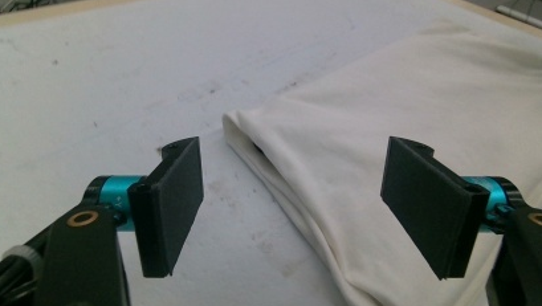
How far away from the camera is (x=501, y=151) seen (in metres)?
0.232

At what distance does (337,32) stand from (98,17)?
27.6 centimetres

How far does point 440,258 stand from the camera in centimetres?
7.9

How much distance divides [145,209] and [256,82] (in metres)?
0.209

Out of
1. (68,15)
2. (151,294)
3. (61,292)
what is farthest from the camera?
(68,15)

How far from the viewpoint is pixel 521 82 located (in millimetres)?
310

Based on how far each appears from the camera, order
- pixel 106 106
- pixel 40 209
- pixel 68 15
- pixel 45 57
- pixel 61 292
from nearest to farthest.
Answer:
pixel 61 292 < pixel 40 209 < pixel 106 106 < pixel 45 57 < pixel 68 15

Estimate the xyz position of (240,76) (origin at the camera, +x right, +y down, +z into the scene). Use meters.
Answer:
(-0.029, -0.072, 0.269)

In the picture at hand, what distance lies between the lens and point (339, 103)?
0.255 m

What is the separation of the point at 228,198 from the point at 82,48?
22.6 centimetres

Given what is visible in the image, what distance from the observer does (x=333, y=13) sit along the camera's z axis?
1.260ft

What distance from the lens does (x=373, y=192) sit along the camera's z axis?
194 millimetres

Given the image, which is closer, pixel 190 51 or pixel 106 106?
pixel 106 106

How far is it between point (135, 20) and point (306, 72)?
20.6cm

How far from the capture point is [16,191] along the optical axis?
6.75 inches

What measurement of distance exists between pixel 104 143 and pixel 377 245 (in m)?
0.194

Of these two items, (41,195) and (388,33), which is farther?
(388,33)

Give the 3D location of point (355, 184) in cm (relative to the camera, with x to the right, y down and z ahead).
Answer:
(5.8, 2.2, 19.8)

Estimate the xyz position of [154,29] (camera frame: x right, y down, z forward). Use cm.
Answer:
(-12.8, -13.5, 31.3)

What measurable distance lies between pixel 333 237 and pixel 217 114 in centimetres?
12.9

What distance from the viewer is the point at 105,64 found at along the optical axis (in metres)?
0.264

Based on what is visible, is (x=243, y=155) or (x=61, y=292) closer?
(x=61, y=292)

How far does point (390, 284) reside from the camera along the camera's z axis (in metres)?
0.155
